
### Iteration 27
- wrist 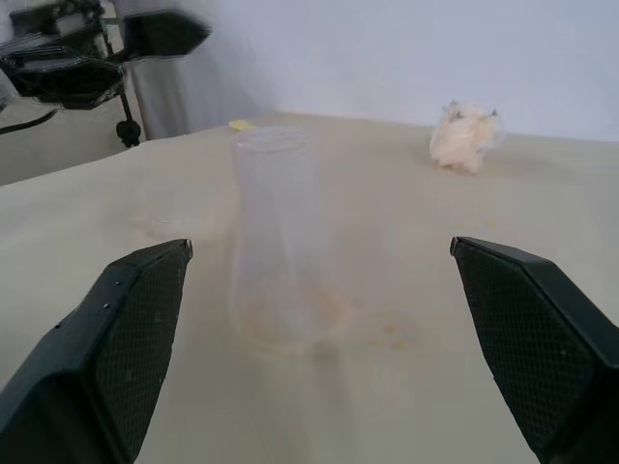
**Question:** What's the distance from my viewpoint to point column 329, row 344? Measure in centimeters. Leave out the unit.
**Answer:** 24.8

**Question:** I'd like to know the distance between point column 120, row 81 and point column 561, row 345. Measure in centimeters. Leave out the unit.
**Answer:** 27.6

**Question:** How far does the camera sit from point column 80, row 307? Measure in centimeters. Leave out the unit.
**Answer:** 6.5


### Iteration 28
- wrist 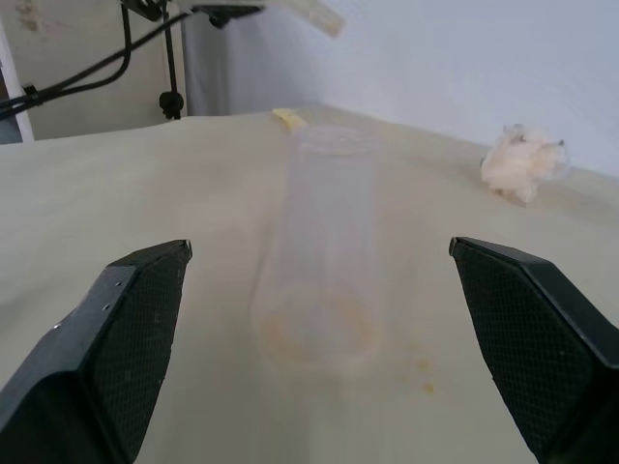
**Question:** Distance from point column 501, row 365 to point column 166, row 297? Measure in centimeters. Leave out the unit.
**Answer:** 7.2

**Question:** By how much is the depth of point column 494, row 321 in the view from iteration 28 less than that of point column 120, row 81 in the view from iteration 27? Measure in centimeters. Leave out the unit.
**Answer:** 16.8

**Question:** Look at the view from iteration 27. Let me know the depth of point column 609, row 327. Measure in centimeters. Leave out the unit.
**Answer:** 6.1

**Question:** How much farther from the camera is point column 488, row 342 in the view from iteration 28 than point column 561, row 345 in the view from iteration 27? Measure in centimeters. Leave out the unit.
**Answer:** 2.2

